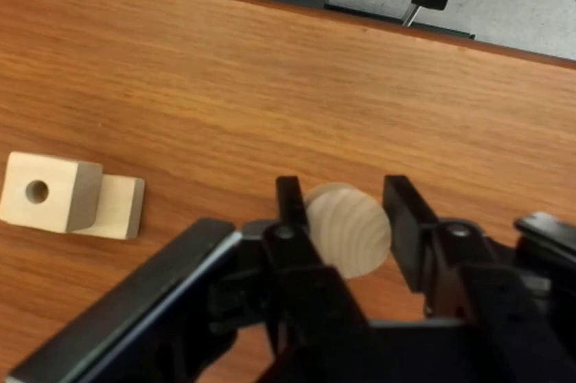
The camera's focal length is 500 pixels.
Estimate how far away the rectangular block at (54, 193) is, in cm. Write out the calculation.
Real size ≈ 4.2 cm
Edge pixels: (3, 185), (98, 201)
Size in the image = sqrt((98 - 3)^2 + (201 - 185)^2) = 96 px
Depth = focal length * real size / size in the image = 500 * 4.2 / 96 = 21.9 cm
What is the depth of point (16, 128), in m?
0.27
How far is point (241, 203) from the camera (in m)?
0.26
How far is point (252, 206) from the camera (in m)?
0.26
